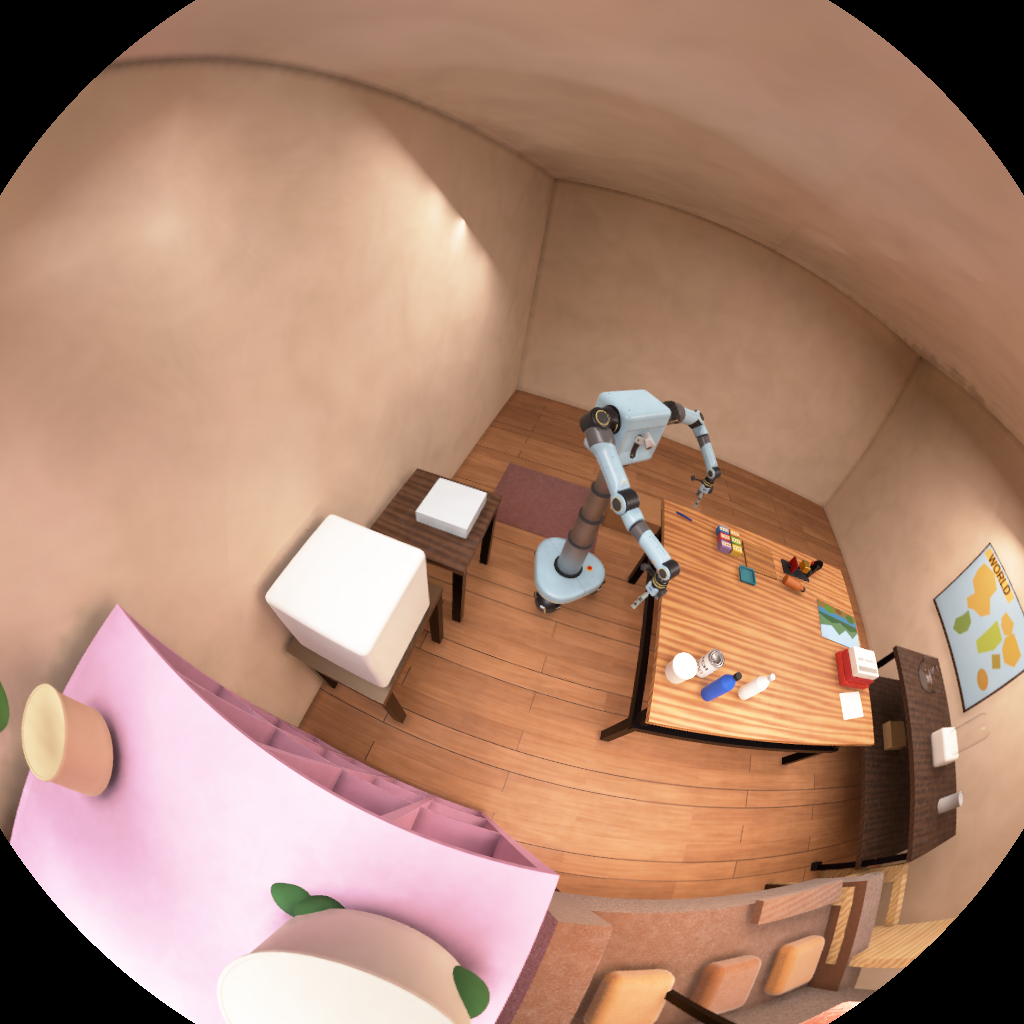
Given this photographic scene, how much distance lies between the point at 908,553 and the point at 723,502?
238.3 cm

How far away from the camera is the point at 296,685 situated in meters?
1.521

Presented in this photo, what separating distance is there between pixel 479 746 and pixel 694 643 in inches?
50.02

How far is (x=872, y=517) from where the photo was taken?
9.411ft

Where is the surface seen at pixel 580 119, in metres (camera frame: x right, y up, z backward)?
(0.277, 1.585, -0.824)

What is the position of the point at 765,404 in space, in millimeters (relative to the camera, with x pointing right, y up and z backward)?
(3031, 1285, -3474)

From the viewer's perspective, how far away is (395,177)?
3.092 ft

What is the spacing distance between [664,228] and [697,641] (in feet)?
12.127

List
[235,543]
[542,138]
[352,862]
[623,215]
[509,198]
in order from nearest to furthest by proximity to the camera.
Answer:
[352,862], [235,543], [542,138], [509,198], [623,215]

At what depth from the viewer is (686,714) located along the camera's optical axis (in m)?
1.252

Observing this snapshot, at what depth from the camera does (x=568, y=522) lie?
2.990 m

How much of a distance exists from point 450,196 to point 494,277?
1.056m

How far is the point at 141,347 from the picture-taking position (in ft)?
1.458

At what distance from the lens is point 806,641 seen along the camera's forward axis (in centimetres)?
154.0

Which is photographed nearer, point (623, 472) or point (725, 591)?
point (623, 472)

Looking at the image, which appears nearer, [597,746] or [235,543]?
[235,543]

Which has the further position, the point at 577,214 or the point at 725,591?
the point at 577,214

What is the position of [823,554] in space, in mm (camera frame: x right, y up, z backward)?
(3790, -517, -3253)

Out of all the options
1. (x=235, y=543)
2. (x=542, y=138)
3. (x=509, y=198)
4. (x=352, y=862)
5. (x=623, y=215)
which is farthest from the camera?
(x=623, y=215)

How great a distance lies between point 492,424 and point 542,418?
0.624 meters

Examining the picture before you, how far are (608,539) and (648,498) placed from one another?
538 mm

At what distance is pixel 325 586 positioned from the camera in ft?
3.827

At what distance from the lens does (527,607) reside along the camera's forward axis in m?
2.404
